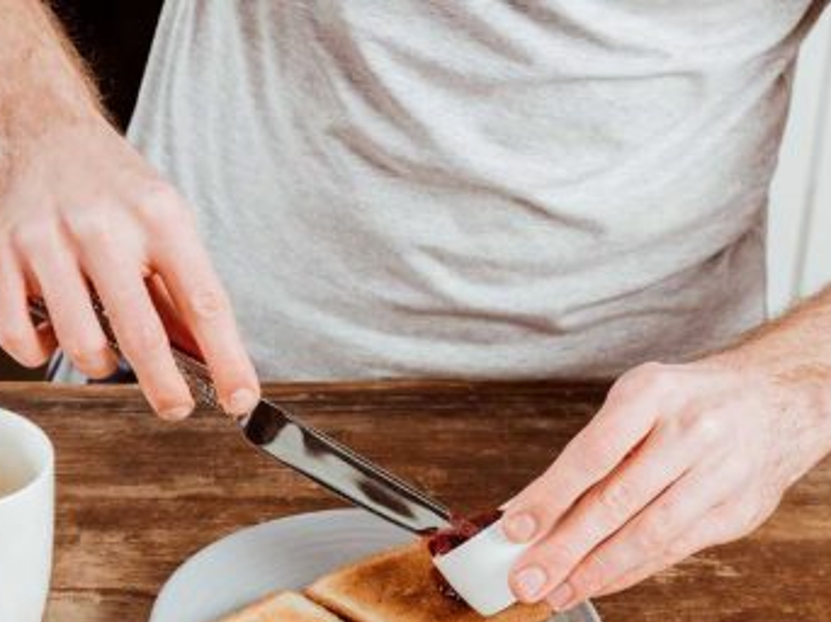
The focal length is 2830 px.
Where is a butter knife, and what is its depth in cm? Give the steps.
Pixel: (307, 450)
Endpoints: (35, 300), (443, 523)
Apparent size = √((443 - 35)² + (523 - 300)²) = 465 px
Physical size ≈ 22.0 cm
Distance from the camera = focal length · physical size / apparent size = 2830 · 22.0 / 465 = 133.9 cm
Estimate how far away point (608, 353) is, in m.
1.714
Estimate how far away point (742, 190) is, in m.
1.677
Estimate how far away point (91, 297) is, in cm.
132.0
